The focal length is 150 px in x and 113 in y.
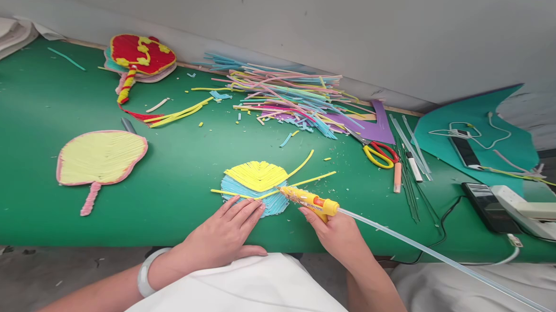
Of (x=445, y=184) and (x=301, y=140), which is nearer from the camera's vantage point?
(x=301, y=140)

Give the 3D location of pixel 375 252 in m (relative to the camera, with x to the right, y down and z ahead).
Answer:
(0.208, 0.281, 0.367)

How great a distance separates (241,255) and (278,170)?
0.208 m

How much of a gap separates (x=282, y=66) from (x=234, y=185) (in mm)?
476

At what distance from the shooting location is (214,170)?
0.306 m

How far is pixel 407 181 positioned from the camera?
0.480 m

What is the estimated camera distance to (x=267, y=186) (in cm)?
31.6

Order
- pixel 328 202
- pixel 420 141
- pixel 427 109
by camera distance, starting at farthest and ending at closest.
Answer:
1. pixel 427 109
2. pixel 420 141
3. pixel 328 202

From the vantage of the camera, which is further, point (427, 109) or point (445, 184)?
point (427, 109)

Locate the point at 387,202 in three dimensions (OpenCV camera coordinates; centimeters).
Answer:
(26.7, 15.4, 41.8)

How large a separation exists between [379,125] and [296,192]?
1.597 ft

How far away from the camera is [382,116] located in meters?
0.586

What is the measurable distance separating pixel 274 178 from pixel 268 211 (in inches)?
3.40

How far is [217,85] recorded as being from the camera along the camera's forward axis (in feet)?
1.344

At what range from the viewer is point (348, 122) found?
52.1cm

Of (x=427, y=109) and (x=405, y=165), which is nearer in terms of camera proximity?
(x=405, y=165)

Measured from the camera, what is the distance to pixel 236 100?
410 millimetres

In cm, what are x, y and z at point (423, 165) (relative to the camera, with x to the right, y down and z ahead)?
(44.2, 4.0, 53.0)

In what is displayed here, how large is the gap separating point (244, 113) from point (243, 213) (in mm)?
322

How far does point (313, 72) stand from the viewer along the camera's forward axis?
0.486 metres

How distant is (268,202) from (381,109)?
0.609 meters

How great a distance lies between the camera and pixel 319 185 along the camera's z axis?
1.216 feet

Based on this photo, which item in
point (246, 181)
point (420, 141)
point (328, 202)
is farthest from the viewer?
point (420, 141)
